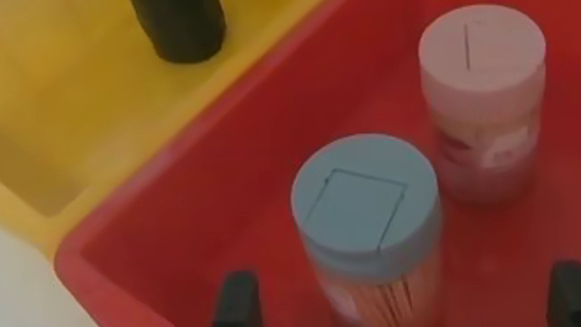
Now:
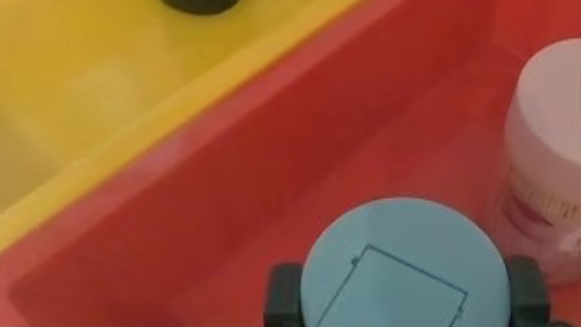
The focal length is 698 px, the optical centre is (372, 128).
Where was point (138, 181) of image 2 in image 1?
[159, 168]
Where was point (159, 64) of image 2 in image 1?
[167, 104]
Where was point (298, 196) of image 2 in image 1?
[289, 177]
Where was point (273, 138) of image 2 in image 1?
[256, 128]
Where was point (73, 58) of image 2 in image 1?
[100, 114]
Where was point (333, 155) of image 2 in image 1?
[311, 142]
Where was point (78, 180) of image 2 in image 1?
[117, 174]
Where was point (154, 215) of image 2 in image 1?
[175, 193]
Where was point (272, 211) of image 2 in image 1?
[269, 191]
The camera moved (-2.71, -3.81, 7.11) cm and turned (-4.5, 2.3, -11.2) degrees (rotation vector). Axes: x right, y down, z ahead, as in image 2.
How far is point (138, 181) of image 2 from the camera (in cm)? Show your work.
Same point in image 1: (159, 168)
Lens distortion: small
Corrected for the turn = (159, 168) rotated by (4.5, -2.3, 11.2) degrees = (130, 68)
Shift in y = 68 - 181 = -113 px
Pixels from centre = 68 - 128 = -60 px
Depth = (focal length · move down - pixels from centre · move ahead) / shift = (698 · (-3.81) - (-60) · 7.11) / (-113) = (-2659.38 - (-426.6)) / (-113) = -2232.78 / (-113) = 19.8 cm
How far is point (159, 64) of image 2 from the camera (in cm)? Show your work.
Same point in image 1: (167, 104)
Lens distortion: small
Corrected for the turn = (167, 104) rotated by (4.5, -2.3, 11.2) degrees = (149, 5)
Shift in y = 5 - 64 = -59 px
Pixels from centre = 5 - 128 = -123 px
Depth = (focal length · move down - pixels from centre · move ahead) / shift = (698 · (-3.81) - (-123) · 7.11) / (-59) = (-2659.38 - (-874.53)) / (-59) = -1784.85 / (-59) = 30.3 cm
